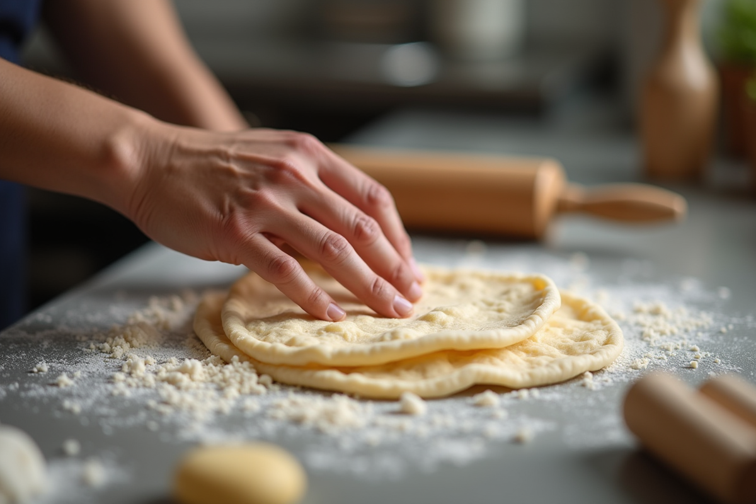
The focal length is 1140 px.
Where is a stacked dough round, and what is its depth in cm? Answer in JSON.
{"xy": [418, 343], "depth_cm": 60.0}
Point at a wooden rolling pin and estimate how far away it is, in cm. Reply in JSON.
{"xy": [499, 193], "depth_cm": 84.2}
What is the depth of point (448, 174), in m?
0.857
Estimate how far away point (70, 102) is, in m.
0.659
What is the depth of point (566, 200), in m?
0.857
